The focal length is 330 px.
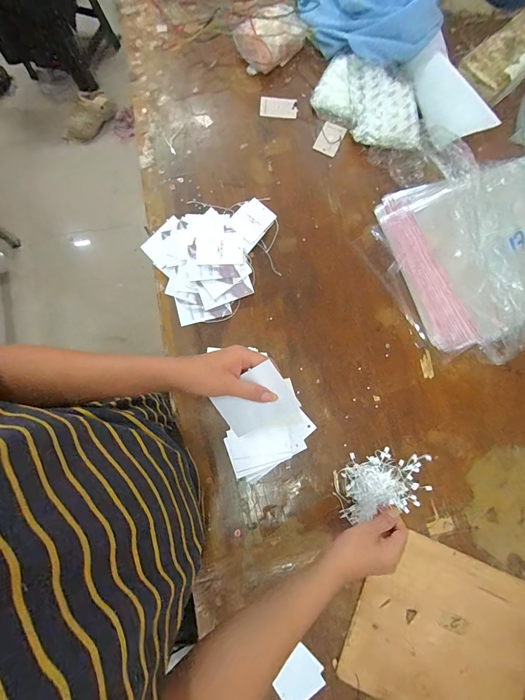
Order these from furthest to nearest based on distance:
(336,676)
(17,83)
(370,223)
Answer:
(17,83) → (370,223) → (336,676)

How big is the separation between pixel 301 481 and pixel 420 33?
2.915 ft

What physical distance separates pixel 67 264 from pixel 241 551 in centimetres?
147.3

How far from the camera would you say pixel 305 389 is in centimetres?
61.3

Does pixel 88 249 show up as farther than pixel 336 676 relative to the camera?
Yes

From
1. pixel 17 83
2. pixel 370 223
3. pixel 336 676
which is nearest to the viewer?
pixel 336 676

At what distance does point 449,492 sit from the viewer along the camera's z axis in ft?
1.903

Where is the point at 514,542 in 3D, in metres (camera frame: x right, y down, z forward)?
(0.428, 0.327, 0.560)

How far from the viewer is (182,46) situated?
0.695 m

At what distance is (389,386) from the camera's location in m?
0.618

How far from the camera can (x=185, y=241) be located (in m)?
0.641

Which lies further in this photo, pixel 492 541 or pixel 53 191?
pixel 53 191

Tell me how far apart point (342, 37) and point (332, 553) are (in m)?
0.960

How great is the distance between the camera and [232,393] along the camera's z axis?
0.396 meters

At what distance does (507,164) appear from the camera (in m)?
0.674

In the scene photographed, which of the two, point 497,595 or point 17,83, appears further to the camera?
point 17,83

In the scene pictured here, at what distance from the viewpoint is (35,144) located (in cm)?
153.2

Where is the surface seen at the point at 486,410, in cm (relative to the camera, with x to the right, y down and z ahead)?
(40.9, 11.0, 60.1)

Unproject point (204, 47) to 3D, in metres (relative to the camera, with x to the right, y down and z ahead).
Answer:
(-0.124, -0.644, 0.701)

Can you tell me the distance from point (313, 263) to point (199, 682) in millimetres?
627

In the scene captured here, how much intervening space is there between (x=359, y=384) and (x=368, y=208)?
36.9cm

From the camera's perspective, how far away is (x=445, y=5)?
77.9 cm

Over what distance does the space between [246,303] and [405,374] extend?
1.085 feet
